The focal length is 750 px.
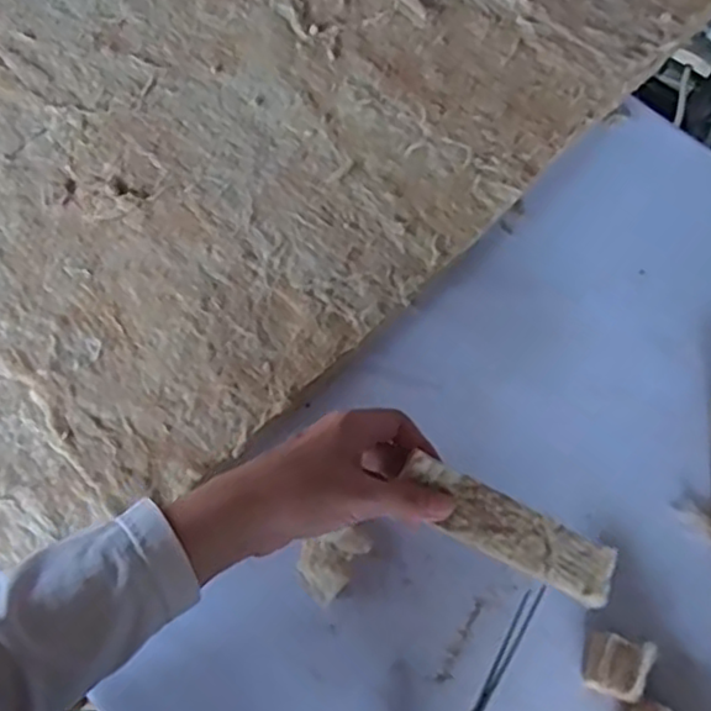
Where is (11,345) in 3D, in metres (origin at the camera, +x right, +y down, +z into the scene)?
(-0.245, -0.007, 0.510)

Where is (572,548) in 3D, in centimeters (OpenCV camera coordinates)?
(11.4, 10.2, 43.3)

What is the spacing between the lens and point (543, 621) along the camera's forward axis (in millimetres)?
499

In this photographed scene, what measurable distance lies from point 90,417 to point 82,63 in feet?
1.00

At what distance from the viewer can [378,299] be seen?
53.6 centimetres

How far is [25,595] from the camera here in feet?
1.13

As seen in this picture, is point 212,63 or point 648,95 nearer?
point 212,63

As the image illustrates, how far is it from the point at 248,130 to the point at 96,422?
25.4cm

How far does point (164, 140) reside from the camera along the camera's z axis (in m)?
0.57

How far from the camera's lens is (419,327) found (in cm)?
55.6

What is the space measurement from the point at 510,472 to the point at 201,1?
1.495 ft

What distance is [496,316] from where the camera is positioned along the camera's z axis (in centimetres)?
56.9

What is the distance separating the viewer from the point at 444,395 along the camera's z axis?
21.56 inches

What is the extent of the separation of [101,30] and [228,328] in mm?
300

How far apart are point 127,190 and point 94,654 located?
0.33 m

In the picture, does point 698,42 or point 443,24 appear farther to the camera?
point 698,42

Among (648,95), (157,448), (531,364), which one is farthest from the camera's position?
(648,95)

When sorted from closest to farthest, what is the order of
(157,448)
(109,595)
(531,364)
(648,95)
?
(109,595)
(157,448)
(531,364)
(648,95)

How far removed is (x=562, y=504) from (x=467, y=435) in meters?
0.07

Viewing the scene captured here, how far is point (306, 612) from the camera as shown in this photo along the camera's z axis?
19.60 inches

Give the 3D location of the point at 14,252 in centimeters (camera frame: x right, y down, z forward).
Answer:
(-25.6, -7.7, 53.0)

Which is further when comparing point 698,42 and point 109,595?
point 698,42

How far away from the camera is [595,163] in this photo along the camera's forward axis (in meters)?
0.61
